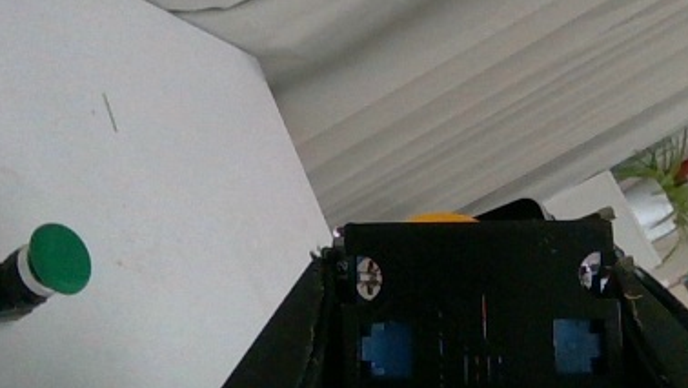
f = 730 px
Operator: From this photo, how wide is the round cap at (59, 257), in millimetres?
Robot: 31
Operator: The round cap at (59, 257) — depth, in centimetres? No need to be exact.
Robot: 36
